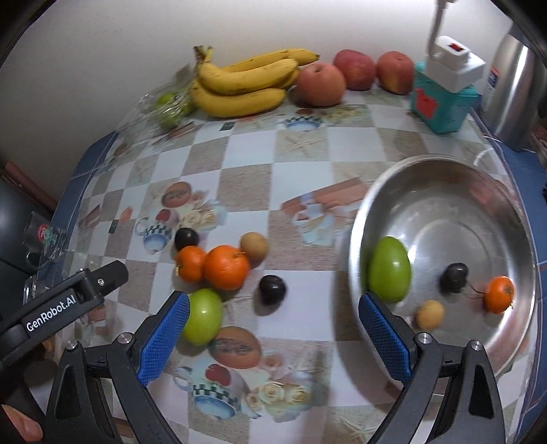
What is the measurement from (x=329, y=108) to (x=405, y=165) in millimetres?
157

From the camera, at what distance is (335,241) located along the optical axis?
0.191 metres

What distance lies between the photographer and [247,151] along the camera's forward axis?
0.861ft

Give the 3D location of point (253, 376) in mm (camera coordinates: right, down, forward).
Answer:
(-17, 134, 150)

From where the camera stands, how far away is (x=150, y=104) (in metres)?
0.395

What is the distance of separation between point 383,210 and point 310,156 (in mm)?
107

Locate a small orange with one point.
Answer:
(499,294)

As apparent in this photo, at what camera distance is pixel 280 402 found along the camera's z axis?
0.134 metres

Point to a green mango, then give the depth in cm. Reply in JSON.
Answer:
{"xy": [390, 269], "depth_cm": 13.9}

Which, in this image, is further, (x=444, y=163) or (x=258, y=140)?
(x=258, y=140)

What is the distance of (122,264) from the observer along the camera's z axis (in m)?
0.134

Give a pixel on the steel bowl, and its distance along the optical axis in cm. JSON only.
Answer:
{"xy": [445, 168], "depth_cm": 16.8}

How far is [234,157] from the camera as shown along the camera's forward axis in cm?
26.3

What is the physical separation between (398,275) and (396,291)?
0.012 meters

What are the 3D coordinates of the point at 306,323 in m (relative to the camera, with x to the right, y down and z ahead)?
(0.028, 0.085, 0.165)

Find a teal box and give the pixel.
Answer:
(443, 105)

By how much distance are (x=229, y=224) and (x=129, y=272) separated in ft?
0.515

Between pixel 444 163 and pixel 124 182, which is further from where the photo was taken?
pixel 124 182

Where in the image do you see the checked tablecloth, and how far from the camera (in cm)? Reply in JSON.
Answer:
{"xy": [302, 175], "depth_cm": 22.8}

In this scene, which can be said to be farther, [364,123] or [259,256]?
[364,123]

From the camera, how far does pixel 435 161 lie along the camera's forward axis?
0.168 m

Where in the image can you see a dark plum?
(455, 273)

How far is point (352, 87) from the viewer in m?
0.282
